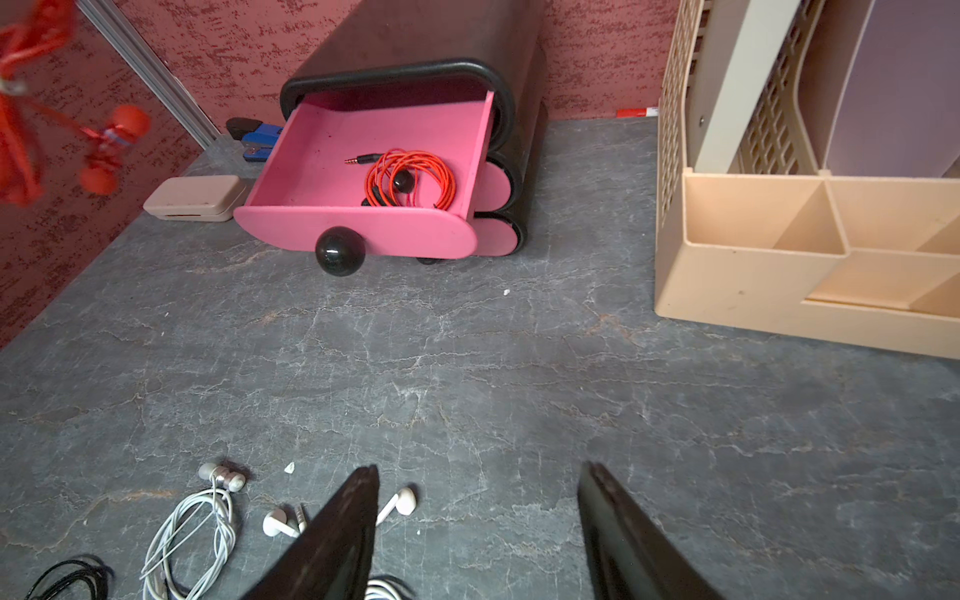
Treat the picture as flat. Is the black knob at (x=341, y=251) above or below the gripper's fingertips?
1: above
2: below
1: above
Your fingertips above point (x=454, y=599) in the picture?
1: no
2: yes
2: yes
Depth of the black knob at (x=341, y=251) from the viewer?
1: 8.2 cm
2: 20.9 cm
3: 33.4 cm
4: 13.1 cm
2: 20.9 cm
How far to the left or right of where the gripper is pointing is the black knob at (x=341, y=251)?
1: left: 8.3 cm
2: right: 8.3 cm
1: left: 8.3 cm
